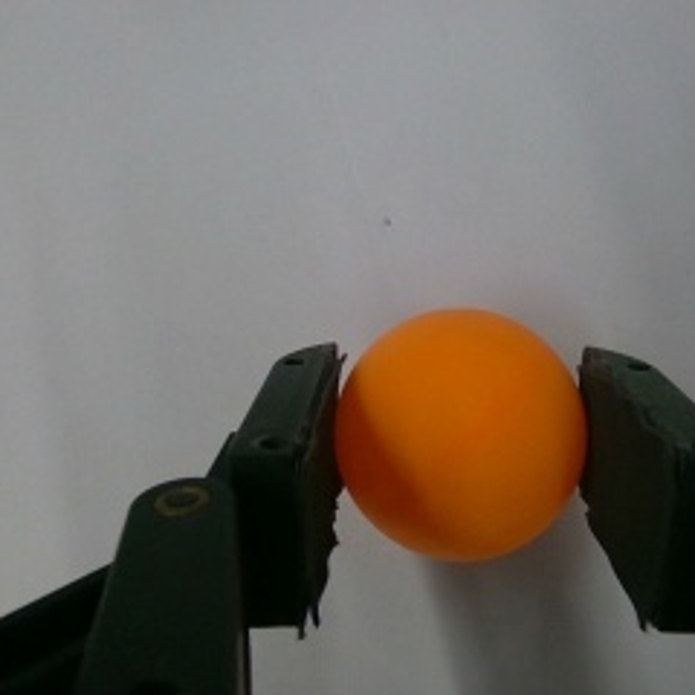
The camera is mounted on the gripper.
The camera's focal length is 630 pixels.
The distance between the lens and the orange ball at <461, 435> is 7.2 centimeters.
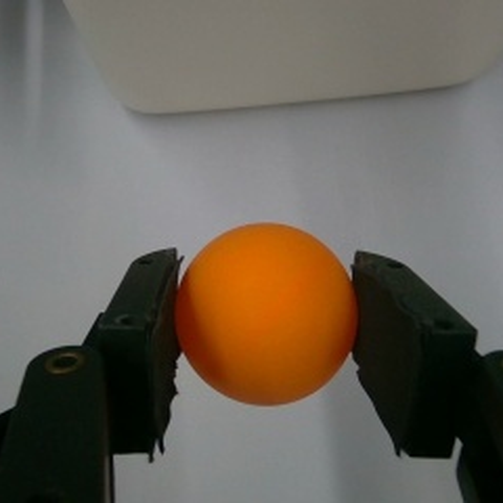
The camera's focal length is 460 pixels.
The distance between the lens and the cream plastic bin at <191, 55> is 22.4 centimeters.
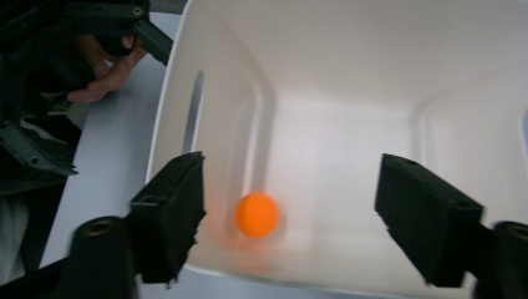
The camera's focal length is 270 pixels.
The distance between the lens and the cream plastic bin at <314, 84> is 28.9 centimeters.
